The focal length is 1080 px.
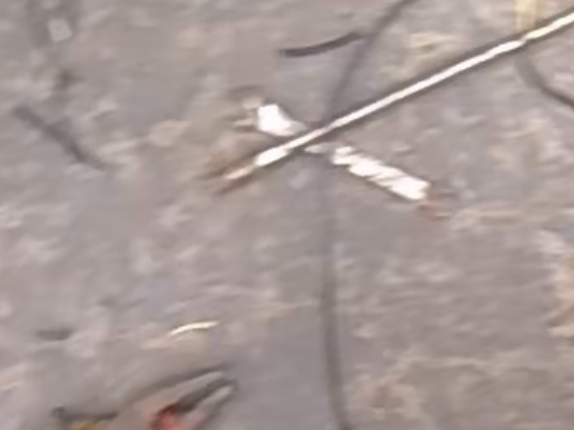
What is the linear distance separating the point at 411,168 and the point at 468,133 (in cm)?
3.3

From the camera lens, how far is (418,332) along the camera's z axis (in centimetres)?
51.8

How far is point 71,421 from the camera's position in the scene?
52.1 centimetres

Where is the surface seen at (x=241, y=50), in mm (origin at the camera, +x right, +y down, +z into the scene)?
(-22, -81, 533)

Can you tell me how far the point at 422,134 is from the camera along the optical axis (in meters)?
0.52

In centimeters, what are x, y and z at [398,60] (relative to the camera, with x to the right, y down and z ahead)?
(5.4, -7.5, 51.8)

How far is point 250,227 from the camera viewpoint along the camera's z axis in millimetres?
531

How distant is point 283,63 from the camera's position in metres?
0.52

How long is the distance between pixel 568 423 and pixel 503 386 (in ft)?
0.12

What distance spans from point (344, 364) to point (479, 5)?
18.4 centimetres

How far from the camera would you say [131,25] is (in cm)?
53.1

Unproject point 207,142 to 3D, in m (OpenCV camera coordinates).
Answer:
(-0.038, -0.035, 0.530)

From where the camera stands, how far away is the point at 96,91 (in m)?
0.54

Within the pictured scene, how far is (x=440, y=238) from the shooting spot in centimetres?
51.7

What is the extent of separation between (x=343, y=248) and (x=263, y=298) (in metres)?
0.05

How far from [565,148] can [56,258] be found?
0.25 meters

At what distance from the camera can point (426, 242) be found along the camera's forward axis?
518mm

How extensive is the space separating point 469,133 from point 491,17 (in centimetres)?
5.8
